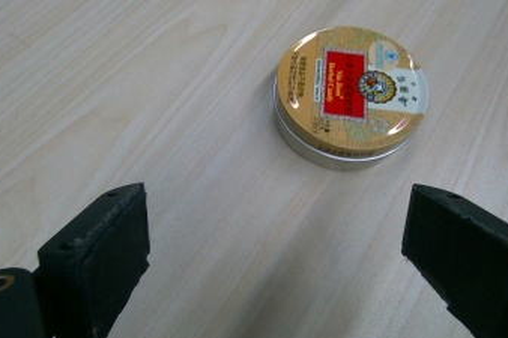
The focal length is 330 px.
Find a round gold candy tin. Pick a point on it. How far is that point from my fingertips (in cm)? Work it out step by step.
Where the fingertips would meet: pixel (275, 202), depth ≈ 11.4 cm
Round gold candy tin: pixel (350, 86), depth ≈ 15.0 cm
Ahead = object depth - fingertip depth = 15.0 - 11.4 = 3.6 cm
Right of the fingertips ≈ 3.8 cm
Down from the fingertips ≈ -5.1 cm
Distance = sqrt(ahead^2 + right^2 + down^2) = sqrt(3.6^2 + 3.8^2 + (-5.1)^2) = 7.3 cm
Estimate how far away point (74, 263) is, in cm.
6.3
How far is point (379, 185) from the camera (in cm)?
15.8
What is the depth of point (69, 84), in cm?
17.8
